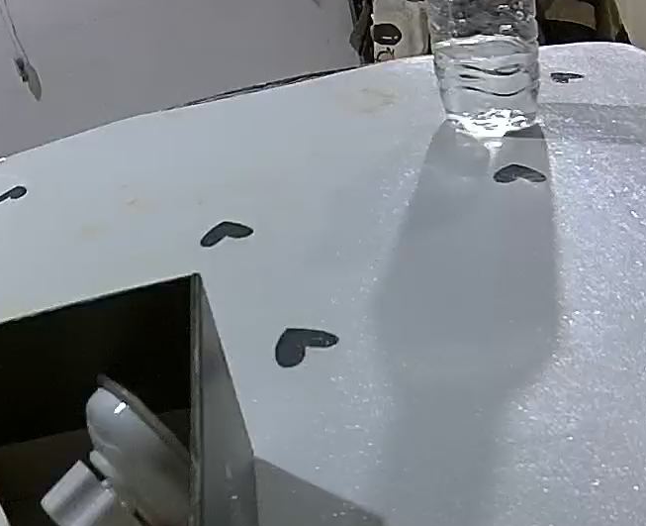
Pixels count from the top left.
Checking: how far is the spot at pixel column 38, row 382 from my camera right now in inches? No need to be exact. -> 8 inches.
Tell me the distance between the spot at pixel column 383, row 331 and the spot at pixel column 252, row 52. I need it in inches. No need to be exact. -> 42 inches.
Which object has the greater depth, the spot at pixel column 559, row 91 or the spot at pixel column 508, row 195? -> The spot at pixel column 559, row 91.
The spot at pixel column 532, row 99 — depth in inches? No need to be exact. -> 17 inches.
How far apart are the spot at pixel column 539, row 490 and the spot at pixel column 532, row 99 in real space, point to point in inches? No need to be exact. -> 12 inches.
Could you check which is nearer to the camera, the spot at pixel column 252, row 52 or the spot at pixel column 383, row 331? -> The spot at pixel column 383, row 331.
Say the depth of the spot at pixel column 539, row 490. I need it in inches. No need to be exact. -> 8 inches.
